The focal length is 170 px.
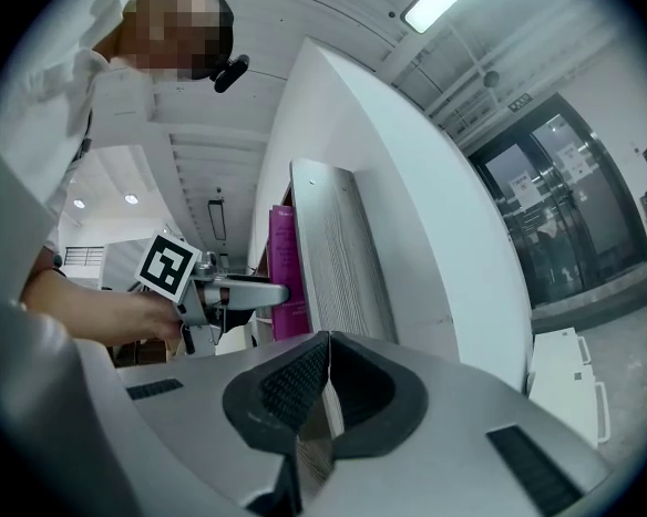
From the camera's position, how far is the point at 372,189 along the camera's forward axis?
269mm

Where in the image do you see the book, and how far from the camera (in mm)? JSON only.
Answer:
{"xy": [285, 276], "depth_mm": 231}

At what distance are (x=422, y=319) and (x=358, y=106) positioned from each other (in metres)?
0.431

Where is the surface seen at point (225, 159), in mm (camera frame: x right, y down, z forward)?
(-1202, -1178, 1671)

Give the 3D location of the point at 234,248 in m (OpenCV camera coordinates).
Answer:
(-2.225, -0.231, 3.889)

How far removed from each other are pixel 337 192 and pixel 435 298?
22.0cm

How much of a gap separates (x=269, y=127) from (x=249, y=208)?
5.090 ft

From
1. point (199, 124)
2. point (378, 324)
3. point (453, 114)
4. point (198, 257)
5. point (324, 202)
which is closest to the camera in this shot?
point (198, 257)

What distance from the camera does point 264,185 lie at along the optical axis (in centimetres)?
149.8

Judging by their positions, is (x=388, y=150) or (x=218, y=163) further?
(x=218, y=163)

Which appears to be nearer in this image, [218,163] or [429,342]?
[429,342]

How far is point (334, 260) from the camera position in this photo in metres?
0.222

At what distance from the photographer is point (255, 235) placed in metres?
2.120

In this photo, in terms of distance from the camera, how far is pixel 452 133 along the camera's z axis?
1.554 metres

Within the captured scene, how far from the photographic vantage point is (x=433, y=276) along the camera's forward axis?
0.598 ft

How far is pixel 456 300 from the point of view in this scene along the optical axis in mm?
175

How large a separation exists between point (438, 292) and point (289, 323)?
206 millimetres

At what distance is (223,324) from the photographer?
213mm
